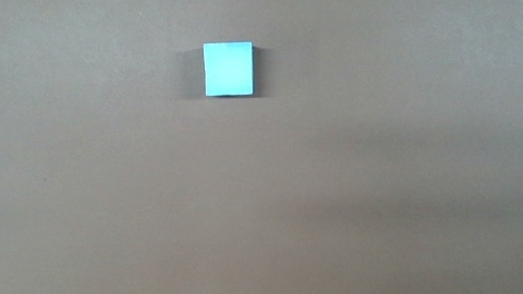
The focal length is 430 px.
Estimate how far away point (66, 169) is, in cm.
62.2
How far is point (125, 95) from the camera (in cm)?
59.0
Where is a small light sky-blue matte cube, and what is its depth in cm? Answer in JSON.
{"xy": [228, 59], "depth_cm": 52.1}
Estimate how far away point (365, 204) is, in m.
0.621
